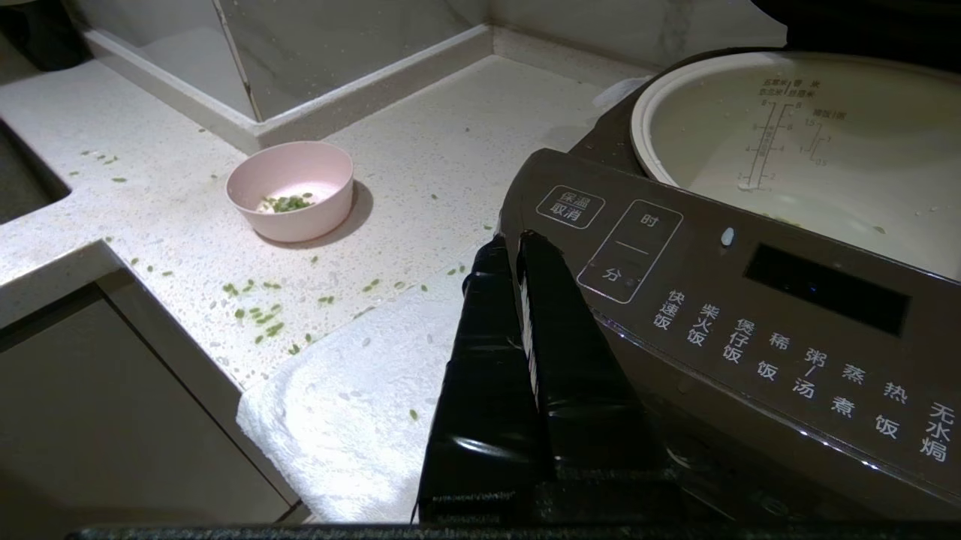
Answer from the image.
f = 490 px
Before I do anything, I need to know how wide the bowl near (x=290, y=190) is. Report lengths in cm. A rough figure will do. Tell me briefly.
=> From the image, the width of the bowl near (x=290, y=190) is estimated at 12 cm.
